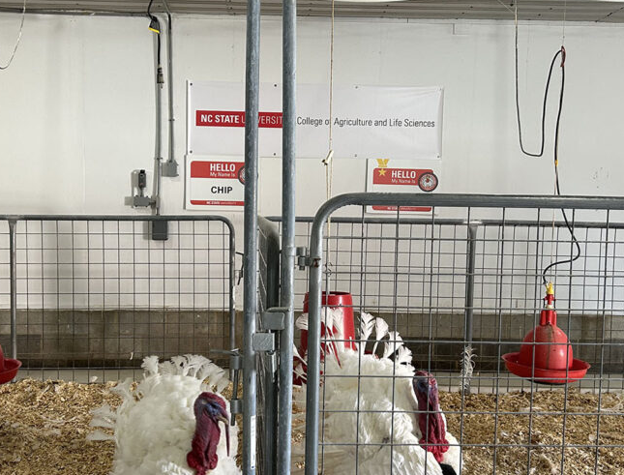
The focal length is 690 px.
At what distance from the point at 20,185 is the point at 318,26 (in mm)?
3076

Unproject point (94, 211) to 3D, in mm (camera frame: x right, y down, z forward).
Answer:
(-1997, -240, 6234)

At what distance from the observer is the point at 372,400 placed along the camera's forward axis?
10.0ft

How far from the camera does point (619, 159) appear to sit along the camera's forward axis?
6.62 meters

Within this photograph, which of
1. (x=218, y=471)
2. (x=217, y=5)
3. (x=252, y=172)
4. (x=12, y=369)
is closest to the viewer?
(x=252, y=172)

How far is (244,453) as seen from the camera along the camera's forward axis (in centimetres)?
217

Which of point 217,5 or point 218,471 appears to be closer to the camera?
point 218,471

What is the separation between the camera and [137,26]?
620cm

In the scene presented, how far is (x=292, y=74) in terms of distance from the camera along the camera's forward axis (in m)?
2.09

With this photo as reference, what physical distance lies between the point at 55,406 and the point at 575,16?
5.44m

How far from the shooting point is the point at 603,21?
643 centimetres

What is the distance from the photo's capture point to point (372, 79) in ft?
20.9

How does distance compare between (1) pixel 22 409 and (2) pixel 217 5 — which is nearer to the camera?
(1) pixel 22 409

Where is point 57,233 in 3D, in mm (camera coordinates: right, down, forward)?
(-2293, -35, 6113)

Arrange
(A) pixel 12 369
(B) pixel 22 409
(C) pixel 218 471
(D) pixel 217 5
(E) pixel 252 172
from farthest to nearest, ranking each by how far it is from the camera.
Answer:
(D) pixel 217 5, (B) pixel 22 409, (A) pixel 12 369, (C) pixel 218 471, (E) pixel 252 172

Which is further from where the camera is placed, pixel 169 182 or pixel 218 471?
pixel 169 182

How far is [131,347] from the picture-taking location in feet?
20.6

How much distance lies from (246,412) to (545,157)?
5.19m

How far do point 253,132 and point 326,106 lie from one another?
4.35 metres

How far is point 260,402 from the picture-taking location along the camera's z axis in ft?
10.4

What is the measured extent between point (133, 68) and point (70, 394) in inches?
117

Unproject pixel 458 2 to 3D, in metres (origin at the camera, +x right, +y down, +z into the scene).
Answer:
(1.23, -1.98, 5.86)

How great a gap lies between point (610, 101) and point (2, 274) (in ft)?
19.0
